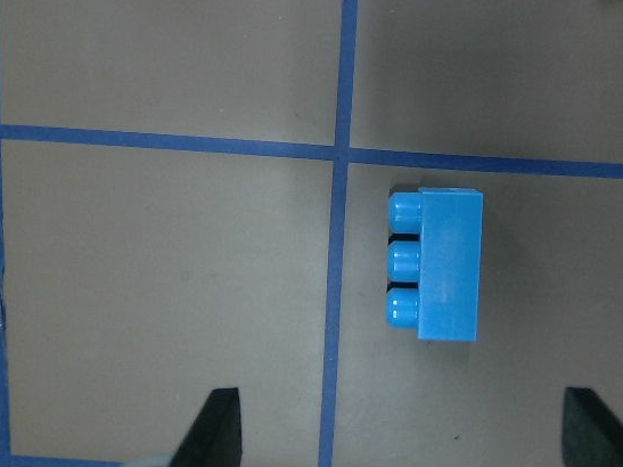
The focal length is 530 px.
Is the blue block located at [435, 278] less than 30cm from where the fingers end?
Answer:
yes
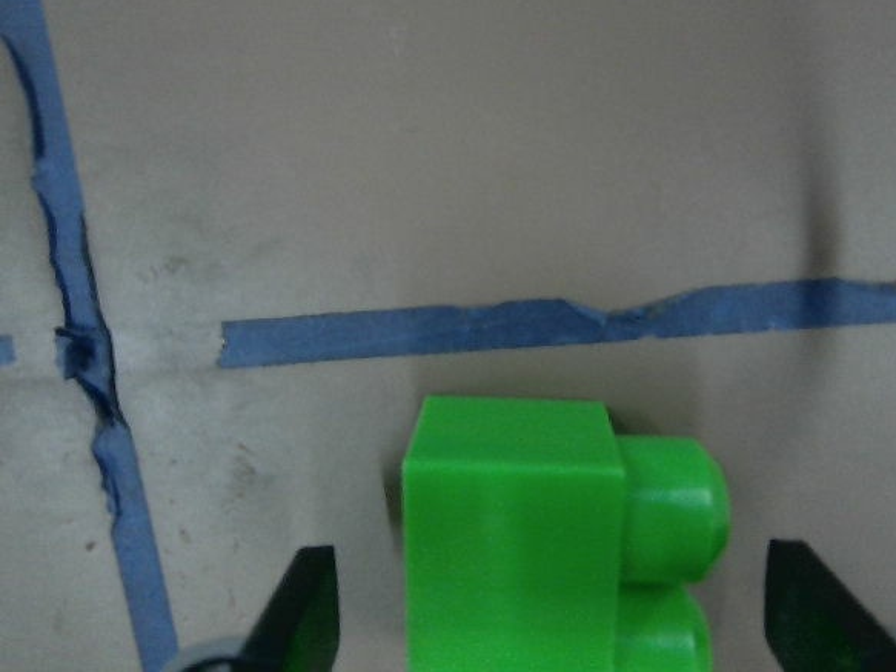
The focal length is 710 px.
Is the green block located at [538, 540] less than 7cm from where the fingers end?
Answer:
yes
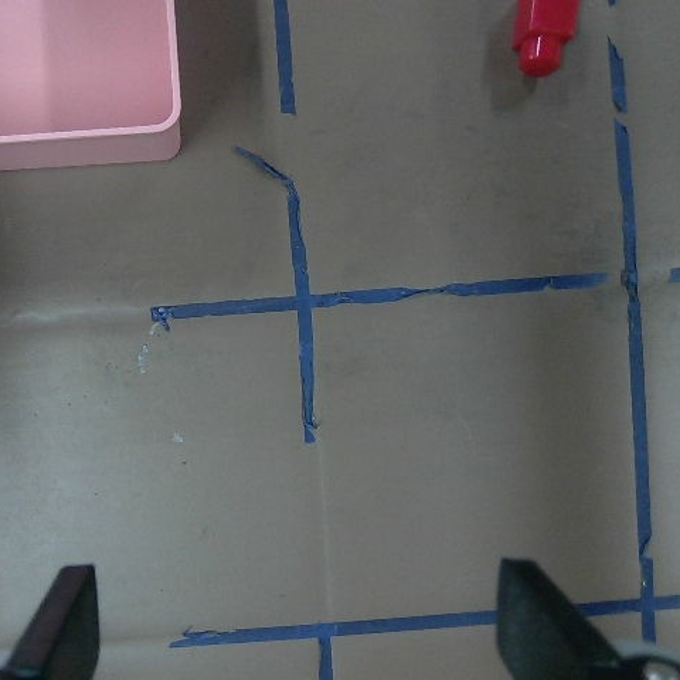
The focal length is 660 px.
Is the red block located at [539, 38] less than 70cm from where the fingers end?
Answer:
yes
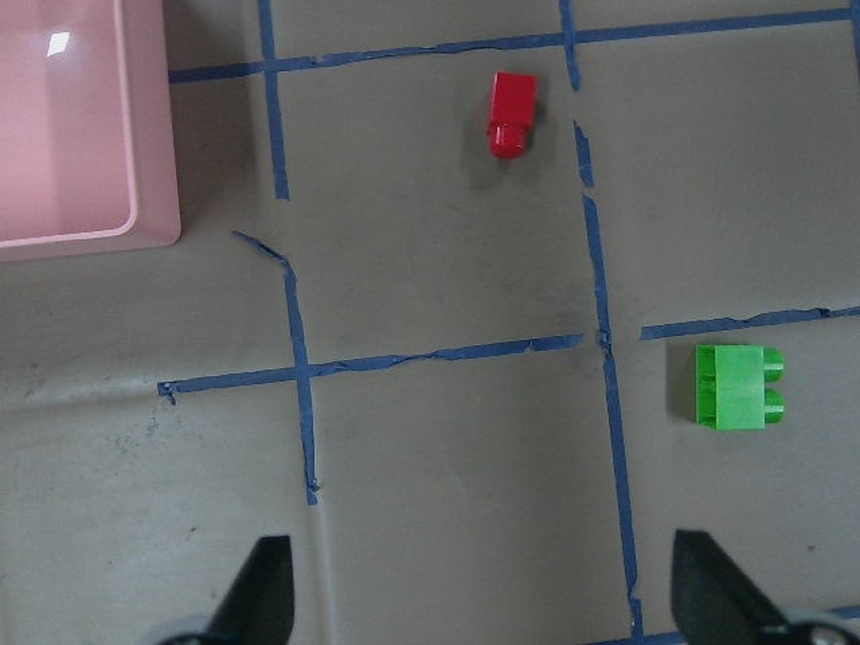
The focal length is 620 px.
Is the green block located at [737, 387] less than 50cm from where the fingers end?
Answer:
yes
